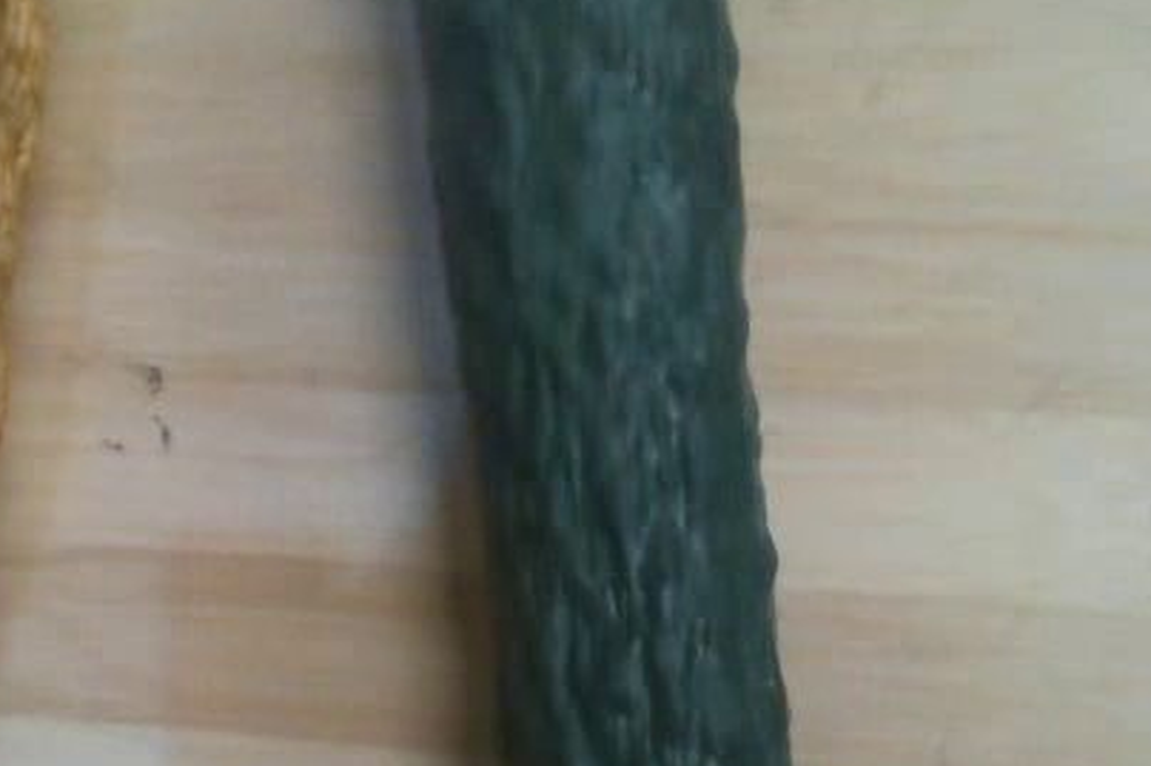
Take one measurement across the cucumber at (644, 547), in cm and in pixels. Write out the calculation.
Actual size ≈ 2.8 cm
Endpoints: (493, 562), (771, 535)
Size in the image = sqrt((771 - 493)^2 + (562 - 535)^2) = 279 px
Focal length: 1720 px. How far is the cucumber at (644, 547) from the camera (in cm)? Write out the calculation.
Depth = focal length * actual size / size in the image = 1720 * 2.8 / 279 = 17.3 cm
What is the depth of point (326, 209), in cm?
23.5
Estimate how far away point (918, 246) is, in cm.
22.0
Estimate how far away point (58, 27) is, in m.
0.246
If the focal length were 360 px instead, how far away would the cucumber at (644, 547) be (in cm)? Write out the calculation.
Depth = focal length * actual size / size in the image = 360 * 2.8 / 279 = 3.6 cm
